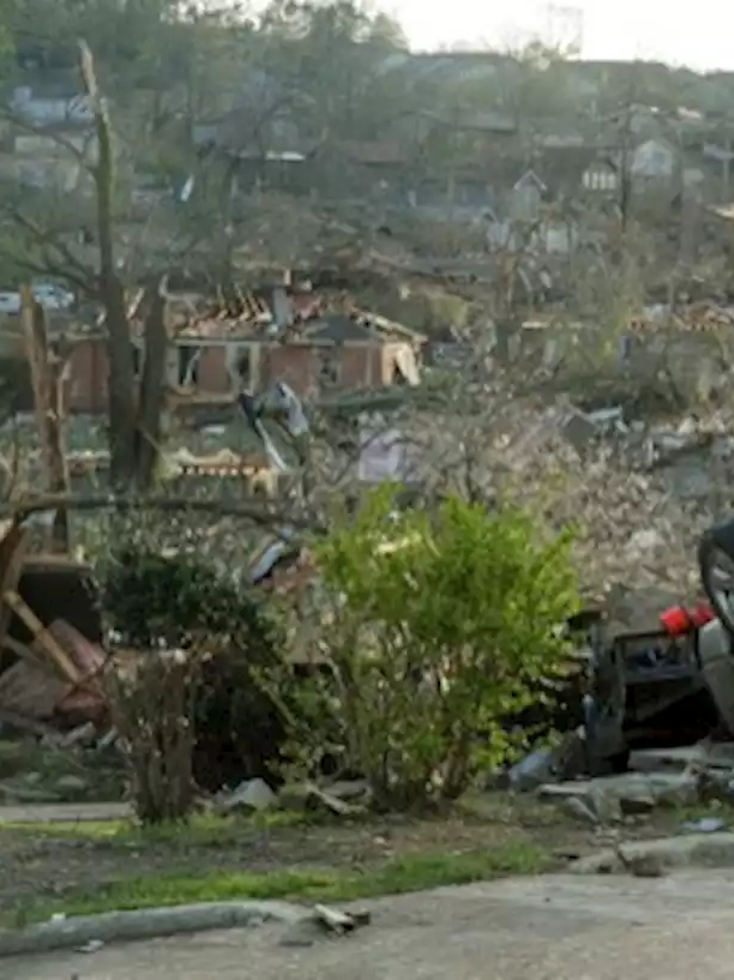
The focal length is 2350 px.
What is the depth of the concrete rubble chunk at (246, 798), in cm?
1300.0
